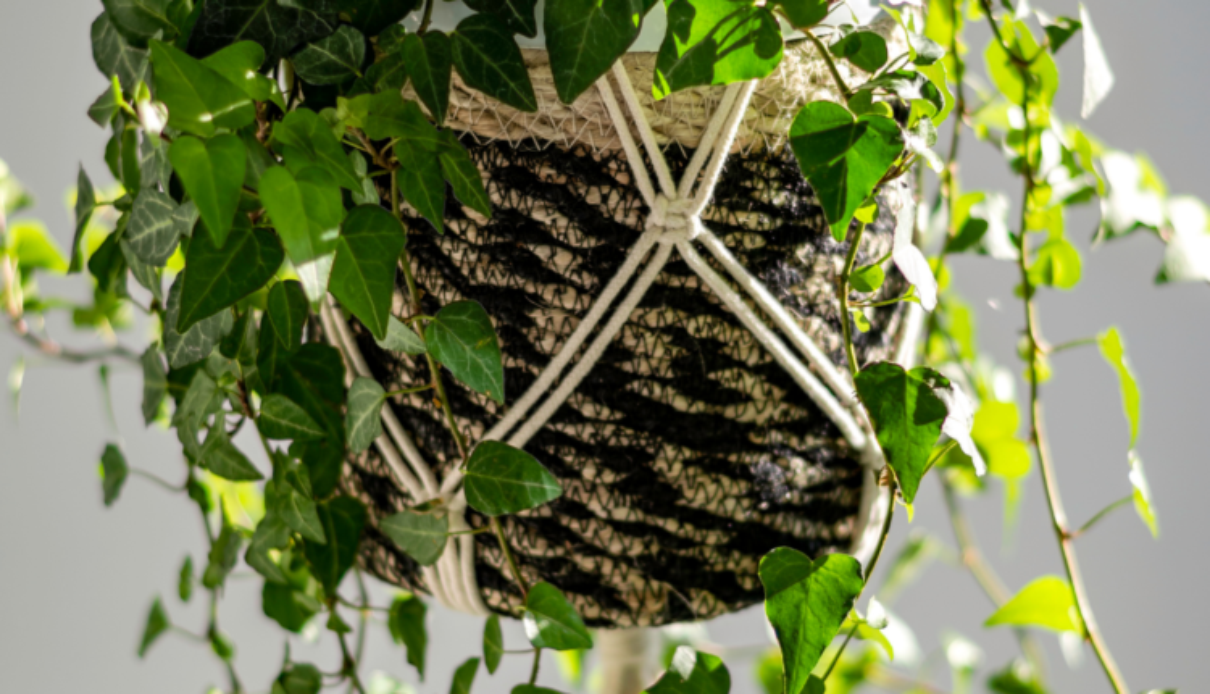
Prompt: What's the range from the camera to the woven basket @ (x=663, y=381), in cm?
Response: The range from the camera to the woven basket @ (x=663, y=381) is 49.8 cm.

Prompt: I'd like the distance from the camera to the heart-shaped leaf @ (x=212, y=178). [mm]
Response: The heart-shaped leaf @ (x=212, y=178) lies at roughly 394 mm from the camera.

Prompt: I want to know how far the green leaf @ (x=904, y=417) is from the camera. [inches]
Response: The green leaf @ (x=904, y=417) lies at roughly 16.9 in from the camera.

